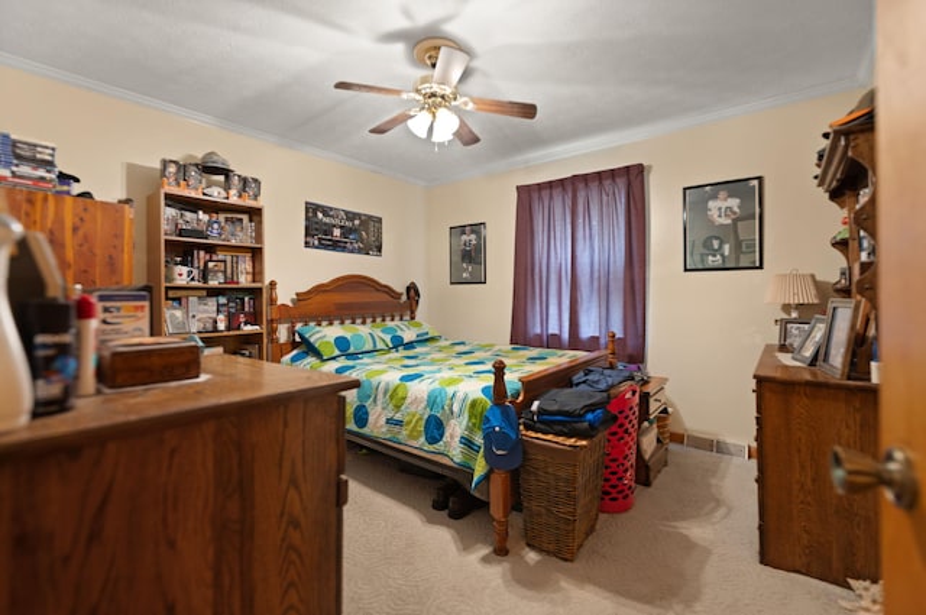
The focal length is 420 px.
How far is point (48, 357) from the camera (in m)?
0.664
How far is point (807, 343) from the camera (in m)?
2.164
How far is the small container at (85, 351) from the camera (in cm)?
80.2
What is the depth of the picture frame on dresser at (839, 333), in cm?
180.3
